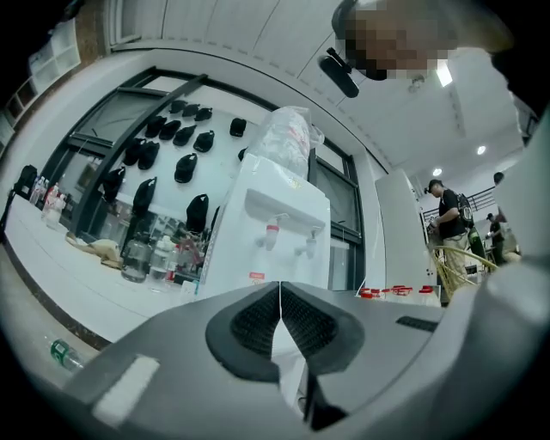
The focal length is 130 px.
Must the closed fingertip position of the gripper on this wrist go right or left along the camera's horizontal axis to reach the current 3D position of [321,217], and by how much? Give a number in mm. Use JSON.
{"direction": "right", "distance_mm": 119}

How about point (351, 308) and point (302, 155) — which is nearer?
point (351, 308)

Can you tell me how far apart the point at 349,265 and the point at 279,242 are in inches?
61.57

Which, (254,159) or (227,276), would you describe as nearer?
(227,276)

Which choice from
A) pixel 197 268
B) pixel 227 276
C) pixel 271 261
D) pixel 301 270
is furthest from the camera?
pixel 197 268

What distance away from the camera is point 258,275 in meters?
0.253

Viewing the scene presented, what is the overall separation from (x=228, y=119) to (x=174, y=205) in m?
1.025

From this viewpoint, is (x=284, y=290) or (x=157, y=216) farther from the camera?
(x=157, y=216)

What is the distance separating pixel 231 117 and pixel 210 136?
433 mm

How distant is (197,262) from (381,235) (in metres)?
1.820

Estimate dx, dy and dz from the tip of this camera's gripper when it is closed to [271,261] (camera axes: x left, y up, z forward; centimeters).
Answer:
(1.9, -4.3, 17.0)

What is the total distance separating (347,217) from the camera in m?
1.477

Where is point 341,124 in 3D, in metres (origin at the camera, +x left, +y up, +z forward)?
(-0.991, 1.446, 1.608)

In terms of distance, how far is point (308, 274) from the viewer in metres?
0.320

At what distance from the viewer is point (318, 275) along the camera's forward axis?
12.56 inches

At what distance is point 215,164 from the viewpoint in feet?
3.060

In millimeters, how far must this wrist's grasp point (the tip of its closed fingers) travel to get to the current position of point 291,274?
206

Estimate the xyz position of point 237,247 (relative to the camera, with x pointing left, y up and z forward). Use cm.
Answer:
(7.7, -5.6, 24.5)

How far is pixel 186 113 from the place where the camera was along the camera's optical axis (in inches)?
34.41

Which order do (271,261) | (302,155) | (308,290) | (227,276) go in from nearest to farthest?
(308,290)
(227,276)
(271,261)
(302,155)

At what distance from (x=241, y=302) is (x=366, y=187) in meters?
2.064

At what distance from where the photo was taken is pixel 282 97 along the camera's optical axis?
4.458 ft

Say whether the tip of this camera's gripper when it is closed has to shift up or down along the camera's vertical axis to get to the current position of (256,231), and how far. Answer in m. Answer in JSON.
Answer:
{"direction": "up", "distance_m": 0.025}

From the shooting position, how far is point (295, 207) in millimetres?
305

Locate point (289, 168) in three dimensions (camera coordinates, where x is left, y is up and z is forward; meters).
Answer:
(-0.041, 0.164, 0.412)

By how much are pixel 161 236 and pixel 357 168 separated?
2.556 metres

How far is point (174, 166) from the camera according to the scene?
78.1 centimetres
